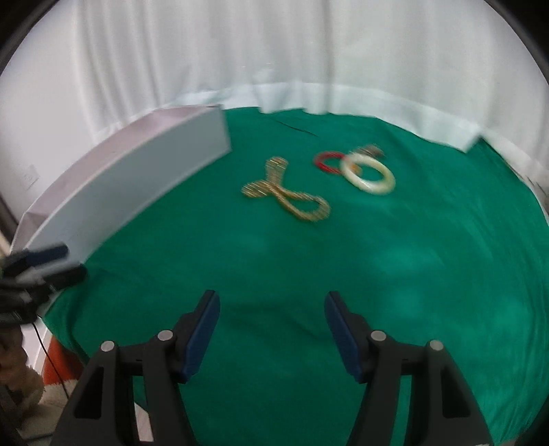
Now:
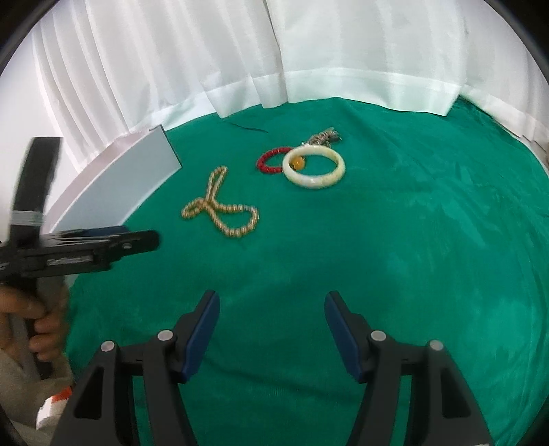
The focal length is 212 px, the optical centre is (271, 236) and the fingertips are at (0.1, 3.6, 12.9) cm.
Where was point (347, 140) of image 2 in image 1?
[390, 158]
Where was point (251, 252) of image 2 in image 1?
[325, 237]
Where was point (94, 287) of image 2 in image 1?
[129, 252]
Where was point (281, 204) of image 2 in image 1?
[345, 200]
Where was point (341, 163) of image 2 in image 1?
[392, 177]
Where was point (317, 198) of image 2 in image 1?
[375, 202]
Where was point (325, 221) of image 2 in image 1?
[384, 220]
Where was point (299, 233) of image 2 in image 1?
[365, 225]
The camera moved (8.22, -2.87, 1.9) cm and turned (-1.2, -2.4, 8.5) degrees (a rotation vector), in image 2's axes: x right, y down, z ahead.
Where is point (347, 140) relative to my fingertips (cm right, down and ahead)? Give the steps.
Match in image 1: (390, 158)
Lens distortion: too large to triangulate
Depth by eye ≈ 27.6 cm
Right of the camera ≈ 11.2 cm
Down from the camera ≈ -14.2 cm
Offset = (right, down, depth) - fingertips = (11.2, -14.2, 27.6) - (0.1, 3.6, 12.9) = (11.1, -17.8, 14.7) cm
Between the fingers? no
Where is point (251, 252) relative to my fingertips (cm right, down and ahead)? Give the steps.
Match in image 1: (325, 237)
Lens distortion: small
Corrected for the turn = (325, 237) rotated by (1.2, 2.4, -8.5) degrees = (334, 224)
Parallax in x = 334 - 251 = 83 px
Pixels from centre = 334 - 271 = 63 px
Depth = (focal length · move right - pixels from centre · move ahead) / parallax = (212 · 8.22 - 63 · 1.9) / 83 = (1742.64 - 119.7) / 83 = 1622.94 / 83 = 19.6 cm
Right of the camera = (x - centre x) · depth / focal length = (251 - 271) · 19.6 / 212 = -1.8 cm
Down from the camera = (y - centre y) · depth / focal length = (252 - 236) · 19.6 / 212 = 1.5 cm
Offset = (right, down, depth) - fingertips = (-1.8, 1.5, 19.6) - (0.1, 3.6, 12.9) = (-1.9, -2.1, 6.7) cm
Between the fingers? no
